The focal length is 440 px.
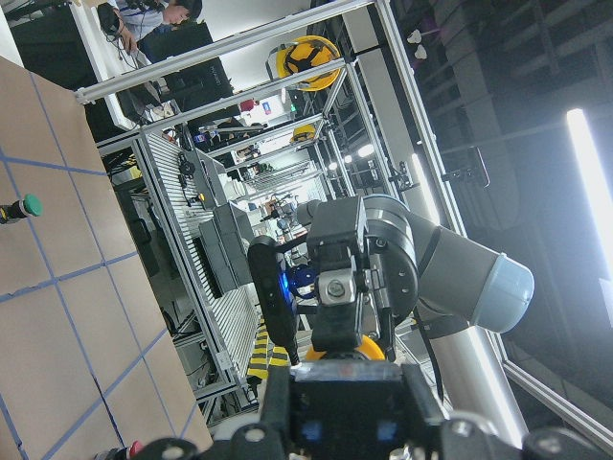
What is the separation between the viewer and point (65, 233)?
92.3 cm

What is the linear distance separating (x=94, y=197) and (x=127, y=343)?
1.244 ft

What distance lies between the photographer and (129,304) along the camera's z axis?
111.0cm

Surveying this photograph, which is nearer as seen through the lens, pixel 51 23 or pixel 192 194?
pixel 51 23

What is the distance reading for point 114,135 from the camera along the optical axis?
73.33 inches

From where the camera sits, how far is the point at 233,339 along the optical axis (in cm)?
209.6

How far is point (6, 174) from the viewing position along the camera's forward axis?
31.07 inches

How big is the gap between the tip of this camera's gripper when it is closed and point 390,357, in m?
0.102

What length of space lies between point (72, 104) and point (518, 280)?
3.952 ft

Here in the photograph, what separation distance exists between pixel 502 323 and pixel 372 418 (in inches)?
13.61

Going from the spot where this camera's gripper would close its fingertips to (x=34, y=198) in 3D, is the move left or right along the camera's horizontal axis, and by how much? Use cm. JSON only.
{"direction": "left", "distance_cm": 45.1}

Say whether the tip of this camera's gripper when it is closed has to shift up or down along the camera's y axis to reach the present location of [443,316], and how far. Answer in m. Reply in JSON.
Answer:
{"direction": "down", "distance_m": 0.043}

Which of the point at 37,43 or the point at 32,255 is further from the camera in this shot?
the point at 37,43

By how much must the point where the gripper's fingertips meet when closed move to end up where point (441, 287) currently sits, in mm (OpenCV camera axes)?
(112, -5, 260)

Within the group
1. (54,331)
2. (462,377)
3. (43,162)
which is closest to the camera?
(462,377)

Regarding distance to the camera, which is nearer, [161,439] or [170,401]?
[161,439]

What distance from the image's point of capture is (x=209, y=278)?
2.034 m

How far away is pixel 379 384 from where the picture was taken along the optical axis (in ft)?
0.418

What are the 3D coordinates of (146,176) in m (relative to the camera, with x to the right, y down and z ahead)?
(-0.673, -0.227, 1.835)

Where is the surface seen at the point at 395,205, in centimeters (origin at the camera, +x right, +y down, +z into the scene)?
(8.2, -2.5, 42.4)

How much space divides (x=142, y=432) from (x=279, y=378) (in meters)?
0.959

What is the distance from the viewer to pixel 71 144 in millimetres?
1103

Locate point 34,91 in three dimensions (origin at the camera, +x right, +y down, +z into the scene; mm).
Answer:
(-625, -318, 1005)

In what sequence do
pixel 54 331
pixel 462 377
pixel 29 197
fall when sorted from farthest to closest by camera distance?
pixel 54 331
pixel 29 197
pixel 462 377

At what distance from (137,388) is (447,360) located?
2.447 feet

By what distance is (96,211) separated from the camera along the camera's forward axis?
43.72 inches

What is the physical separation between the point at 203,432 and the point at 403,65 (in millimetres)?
1265
